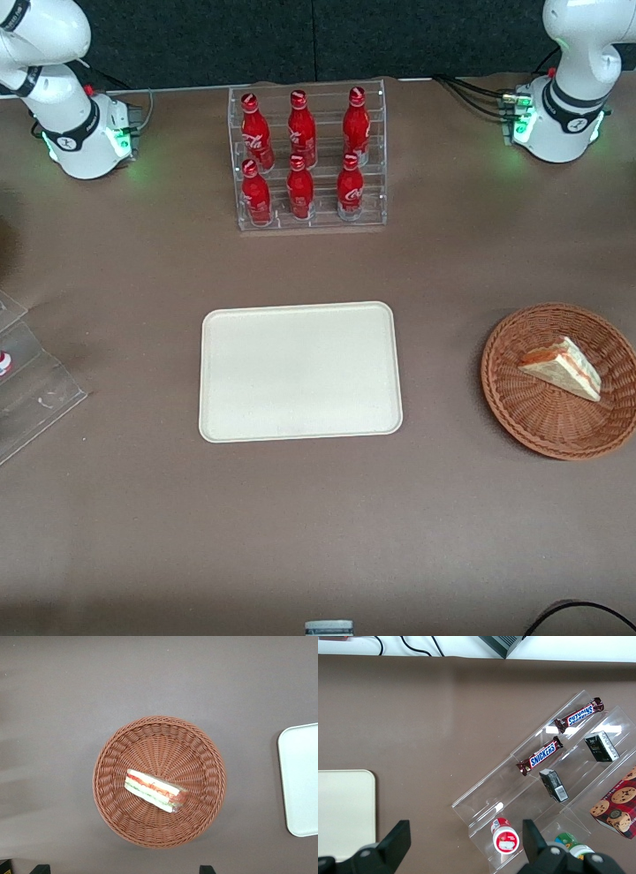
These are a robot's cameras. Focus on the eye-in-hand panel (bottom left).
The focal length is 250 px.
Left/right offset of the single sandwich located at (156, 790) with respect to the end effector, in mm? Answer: Right by 35 millimeters
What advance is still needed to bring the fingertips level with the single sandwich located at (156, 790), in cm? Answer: Approximately 35 centimeters
